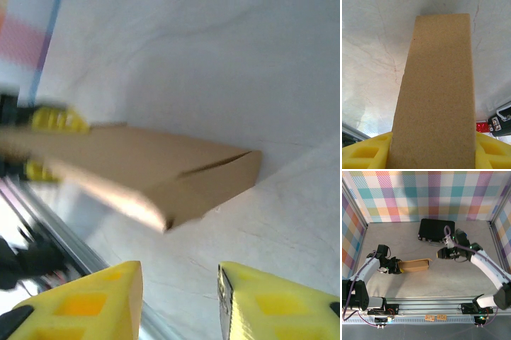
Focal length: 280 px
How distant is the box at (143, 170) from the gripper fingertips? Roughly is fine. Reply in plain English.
Measured from the fingertips, the box at (143, 170) is 12 cm away.

